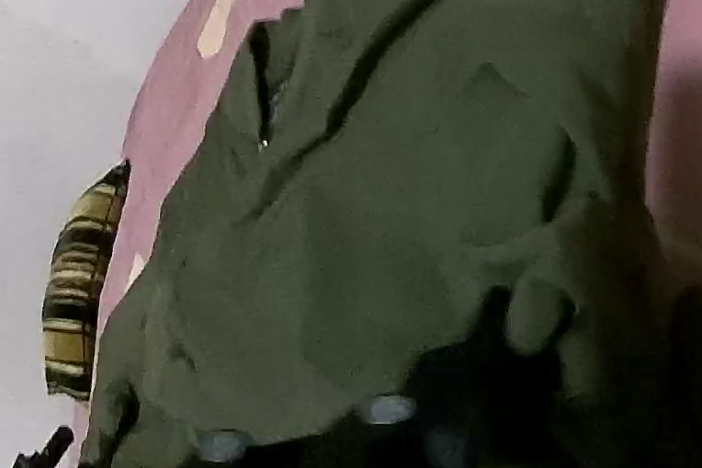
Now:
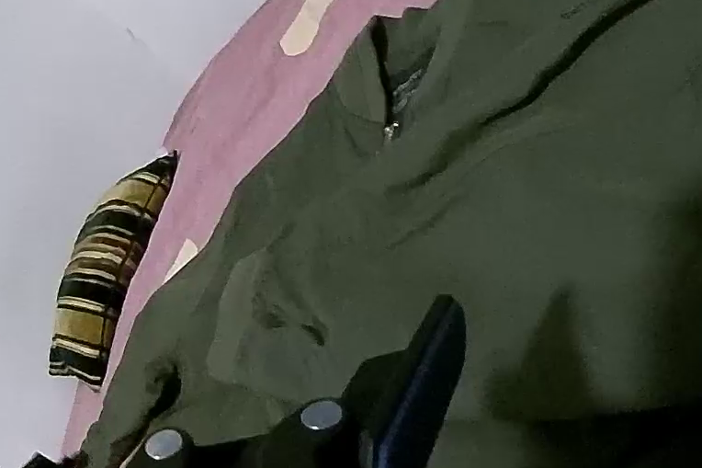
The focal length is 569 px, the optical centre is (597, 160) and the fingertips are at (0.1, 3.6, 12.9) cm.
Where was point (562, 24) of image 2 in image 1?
[365, 41]
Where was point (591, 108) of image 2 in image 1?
[373, 139]
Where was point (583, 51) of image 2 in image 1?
[369, 77]
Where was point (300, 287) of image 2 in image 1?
[187, 320]
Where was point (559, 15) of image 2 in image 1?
[377, 25]
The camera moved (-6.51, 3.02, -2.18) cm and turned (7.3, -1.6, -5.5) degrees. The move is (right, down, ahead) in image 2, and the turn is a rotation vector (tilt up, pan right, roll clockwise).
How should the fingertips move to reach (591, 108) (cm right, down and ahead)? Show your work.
Match in image 1: (373, 139)
Lens distortion: small
Corrected for the turn = (373, 139) rotated by (-7.3, 1.6, 5.5) degrees = (390, 191)
Parallax in x = 390 - 591 = -201 px
Pixels from centre = 390 - 597 = -207 px
Depth = (focal length * move right - pixels from centre * move ahead) / parallax = (569 * (-6.51) - (-207) * (-2.18)) / (-201) = (-3704.19 - 451.26) / (-201) = -4155.45 / (-201) = 20.7 cm
Right of the camera = (x - centre x) * depth / focal length = (591 - 597) * 20.7 / 569 = -0.2 cm
Down from the camera = (y - centre y) * depth / focal length = (108 - 160) * 20.7 / 569 = -1.9 cm
Offset = (right, down, depth) - fingertips = (-0.2, -1.9, 20.7) - (0.1, 3.6, 12.9) = (-0.3, -5.5, 7.8) cm
Is that point where the fingertips would close? no
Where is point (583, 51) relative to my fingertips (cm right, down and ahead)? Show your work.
Match in image 1: (369, 77)
Lens distortion: noticeable, but triangulation still works here
Corrected for the turn = (369, 77) rotated by (-7.3, 1.6, 5.5) degrees = (395, 130)
Parallax in x = 395 - 583 = -188 px
Pixels from centre = 395 - 597 = -202 px
Depth = (focal length * move right - pixels from centre * move ahead) / parallax = (569 * (-6.51) - (-202) * (-2.18)) / (-188) = (-3704.19 - 440.36) / (-188) = -4144.55 / (-188) = 22.0 cm
Right of the camera = (x - centre x) * depth / focal length = (583 - 597) * 22.0 / 569 = -0.5 cm
Down from the camera = (y - centre y) * depth / focal length = (51 - 160) * 22.0 / 569 = -4.2 cm
Offset = (right, down, depth) - fingertips = (-0.5, -4.2, 22.0) - (0.1, 3.6, 12.9) = (-0.6, -7.8, 9.1) cm
Is that point where the fingertips would close? no
